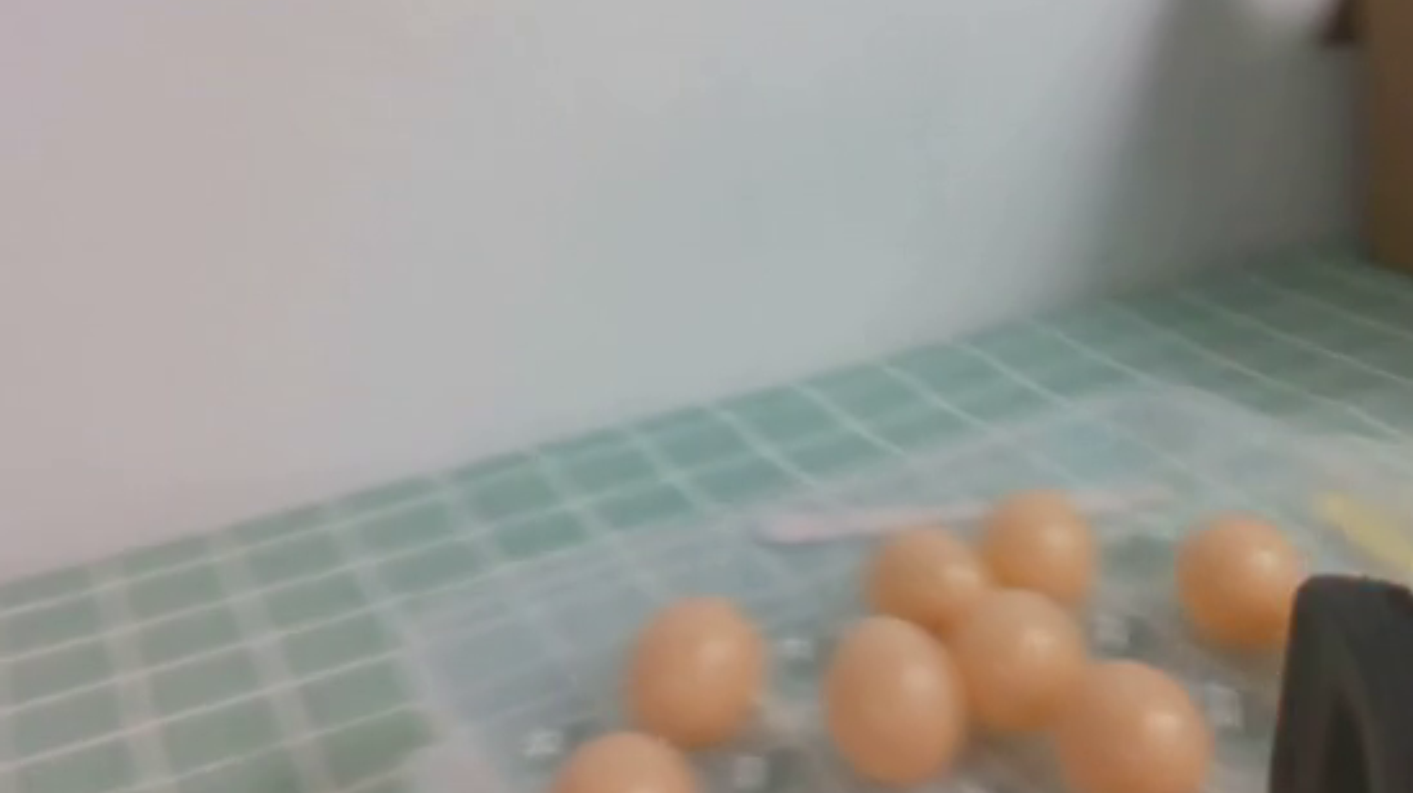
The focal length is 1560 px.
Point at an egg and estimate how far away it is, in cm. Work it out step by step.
Pixel: (894, 699)
Edges: (894, 619), (894, 783)
Span in the image = 783 − 619 = 164 px
Physical span ≈ 4.8 cm
Distance = focal length × physical span ÷ span in the image = 1560 × 4.8 ÷ 164 = 45.7 cm
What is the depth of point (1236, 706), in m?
0.479
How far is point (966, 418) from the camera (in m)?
0.711
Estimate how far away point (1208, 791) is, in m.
0.445
